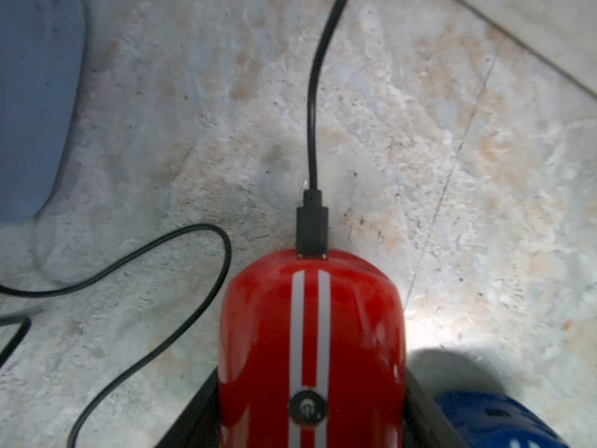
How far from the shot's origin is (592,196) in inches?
3.71

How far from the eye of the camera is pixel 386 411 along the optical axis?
0.061 meters

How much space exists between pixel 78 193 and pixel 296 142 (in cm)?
8.8

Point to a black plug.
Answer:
[311,225]

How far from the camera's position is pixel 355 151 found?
0.097m

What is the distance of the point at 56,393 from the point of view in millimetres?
111

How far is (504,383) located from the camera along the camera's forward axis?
0.103 meters

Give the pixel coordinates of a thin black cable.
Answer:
(311, 97)

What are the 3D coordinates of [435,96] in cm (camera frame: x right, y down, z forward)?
(5.2, -4.6, 9.4)

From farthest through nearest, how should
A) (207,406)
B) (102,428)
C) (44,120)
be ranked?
(102,428) > (44,120) > (207,406)

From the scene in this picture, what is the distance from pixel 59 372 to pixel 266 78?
0.469 feet

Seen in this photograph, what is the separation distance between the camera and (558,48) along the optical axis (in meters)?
0.083

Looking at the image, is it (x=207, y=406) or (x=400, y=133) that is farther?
(x=400, y=133)

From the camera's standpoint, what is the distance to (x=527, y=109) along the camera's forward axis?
0.093 m

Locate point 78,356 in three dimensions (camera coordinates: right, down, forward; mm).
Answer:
(-93, 53, 109)

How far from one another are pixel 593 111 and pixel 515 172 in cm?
3.6

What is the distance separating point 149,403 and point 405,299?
0.384 ft

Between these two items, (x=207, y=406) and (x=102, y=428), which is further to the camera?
(x=102, y=428)

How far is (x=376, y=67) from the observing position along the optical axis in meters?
0.094
